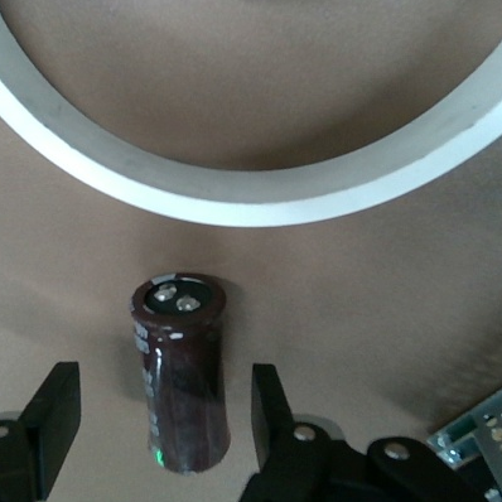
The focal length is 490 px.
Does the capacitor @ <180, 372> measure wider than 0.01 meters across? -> yes
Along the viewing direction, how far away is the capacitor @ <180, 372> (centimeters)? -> 14.4
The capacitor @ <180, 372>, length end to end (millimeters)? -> 65
